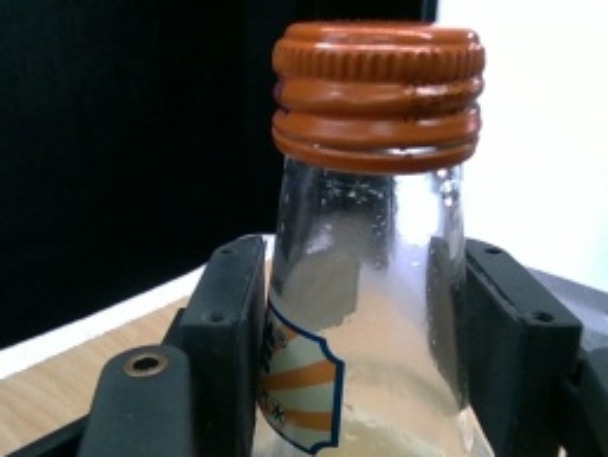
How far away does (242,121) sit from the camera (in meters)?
1.562

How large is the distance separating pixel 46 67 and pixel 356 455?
1.271m

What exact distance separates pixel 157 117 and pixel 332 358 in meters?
1.387

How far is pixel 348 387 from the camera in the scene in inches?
2.99

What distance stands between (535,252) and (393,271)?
1.879m

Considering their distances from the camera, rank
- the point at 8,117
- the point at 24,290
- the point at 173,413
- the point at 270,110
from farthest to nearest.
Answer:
the point at 270,110 → the point at 24,290 → the point at 8,117 → the point at 173,413

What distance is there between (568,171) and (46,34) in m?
1.506

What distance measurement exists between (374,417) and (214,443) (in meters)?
0.026

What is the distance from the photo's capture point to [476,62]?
71mm

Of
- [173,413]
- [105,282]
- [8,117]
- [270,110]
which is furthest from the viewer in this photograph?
[270,110]

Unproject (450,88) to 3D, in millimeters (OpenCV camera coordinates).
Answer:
(20, -19, 69)

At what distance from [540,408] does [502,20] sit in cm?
177.5

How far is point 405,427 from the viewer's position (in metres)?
0.076

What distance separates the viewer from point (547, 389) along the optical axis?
0.076m

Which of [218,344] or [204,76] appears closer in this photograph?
[218,344]

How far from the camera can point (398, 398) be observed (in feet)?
0.250

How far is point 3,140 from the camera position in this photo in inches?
44.19

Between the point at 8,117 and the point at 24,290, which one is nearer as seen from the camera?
the point at 8,117

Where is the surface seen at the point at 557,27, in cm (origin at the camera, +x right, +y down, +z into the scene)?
(75.0, -59.4, 152.5)

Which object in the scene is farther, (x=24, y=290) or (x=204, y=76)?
(x=204, y=76)

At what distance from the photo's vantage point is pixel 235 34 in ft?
4.770

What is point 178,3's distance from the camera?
51.64 inches

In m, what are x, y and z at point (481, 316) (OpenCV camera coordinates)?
(0.030, 0.015, 0.086)
